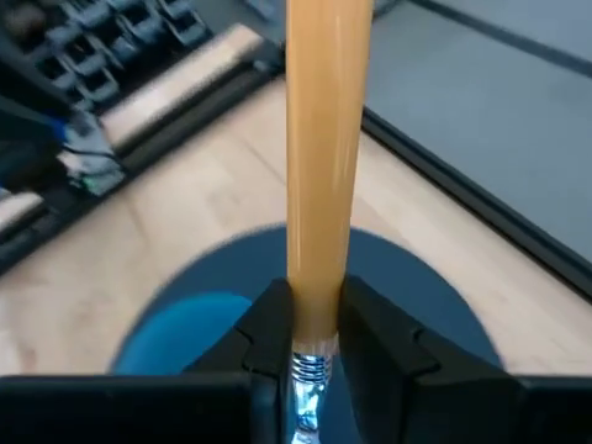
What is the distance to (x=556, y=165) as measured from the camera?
4.429ft

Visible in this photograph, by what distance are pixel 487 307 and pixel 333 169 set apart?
32.2 cm

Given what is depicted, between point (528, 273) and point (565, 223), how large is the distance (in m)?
1.071

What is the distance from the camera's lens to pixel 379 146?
482 mm

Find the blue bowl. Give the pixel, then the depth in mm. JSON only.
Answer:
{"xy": [186, 332], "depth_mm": 364}

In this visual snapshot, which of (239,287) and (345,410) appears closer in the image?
(345,410)

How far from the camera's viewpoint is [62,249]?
1.758 feet

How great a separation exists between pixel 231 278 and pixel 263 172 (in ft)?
0.486

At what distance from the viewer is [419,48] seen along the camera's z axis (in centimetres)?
182.0

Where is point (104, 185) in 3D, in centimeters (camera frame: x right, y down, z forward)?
(-27.3, -5.2, 55.2)

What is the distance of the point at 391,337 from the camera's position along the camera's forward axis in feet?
0.231

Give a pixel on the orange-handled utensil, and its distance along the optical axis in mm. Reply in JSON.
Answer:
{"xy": [327, 148], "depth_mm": 86}

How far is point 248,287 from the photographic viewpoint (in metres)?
0.426

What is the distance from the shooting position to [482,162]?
1.428 m

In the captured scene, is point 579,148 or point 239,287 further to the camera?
point 579,148

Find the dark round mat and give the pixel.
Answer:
(419, 310)

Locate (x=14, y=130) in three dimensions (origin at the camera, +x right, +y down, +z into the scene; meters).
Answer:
(-0.168, -0.055, 0.226)

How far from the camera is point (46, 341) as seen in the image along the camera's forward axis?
1.516 feet

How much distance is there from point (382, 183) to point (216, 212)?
0.669 ft

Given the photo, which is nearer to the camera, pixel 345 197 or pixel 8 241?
pixel 345 197
